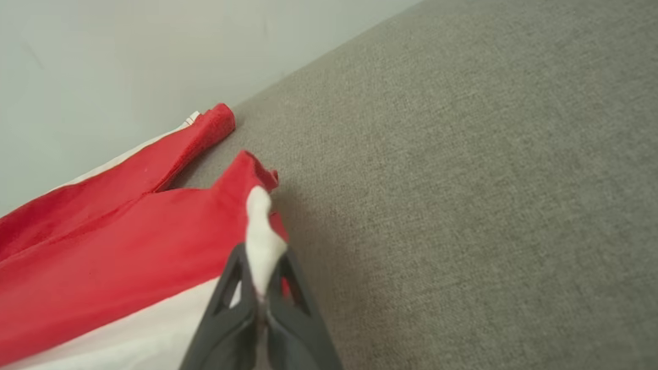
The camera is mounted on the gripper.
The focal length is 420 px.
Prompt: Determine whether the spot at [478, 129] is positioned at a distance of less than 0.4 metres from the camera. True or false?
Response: true

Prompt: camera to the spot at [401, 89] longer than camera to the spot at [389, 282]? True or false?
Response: true

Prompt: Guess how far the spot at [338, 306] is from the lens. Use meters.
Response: roughly 0.157 metres

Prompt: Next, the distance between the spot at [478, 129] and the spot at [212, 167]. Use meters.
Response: roughly 0.165 metres

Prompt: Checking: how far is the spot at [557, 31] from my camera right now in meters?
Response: roughly 0.206 metres

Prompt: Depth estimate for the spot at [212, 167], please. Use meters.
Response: roughly 0.272 metres

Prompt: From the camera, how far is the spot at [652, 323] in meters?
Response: roughly 0.113 metres

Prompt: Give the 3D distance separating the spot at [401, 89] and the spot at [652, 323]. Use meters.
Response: roughly 0.155 metres

